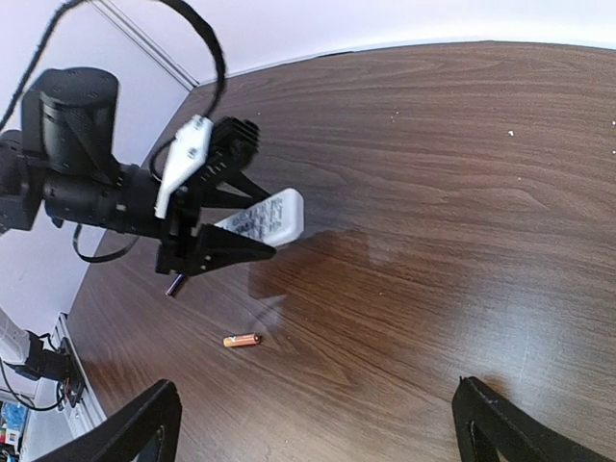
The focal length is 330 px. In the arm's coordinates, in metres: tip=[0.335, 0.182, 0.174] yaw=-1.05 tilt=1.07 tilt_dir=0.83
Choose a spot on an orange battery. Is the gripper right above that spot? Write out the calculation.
Orange battery: pixel (251, 339)
Going straight down, the gripper lands at: (426, 404)
Error right in the picture ≈ -0.164 m
Error up in the picture ≈ 0.074 m
Picture right, in the arm's axes = (cos(yaw), sin(yaw)) = (cos(-1.05), sin(-1.05)) = (0.498, -0.867)
Picture up, in the arm's axes = (-sin(yaw), cos(yaw)) = (0.867, 0.498)
Move = error right × picture right + error up × picture up = -0.164 × (0.498, -0.867) + 0.074 × (0.867, 0.498) = (-0.018, 0.179) m
Target = tip + move = (0.335, 0.182) + (-0.018, 0.179) = (0.317, 0.361) m
Distance to move = √((-0.018)² + 0.179²) = 0.180 m
Lined up (within 0.02 m)? 0.180 ≥ 0.02, so no
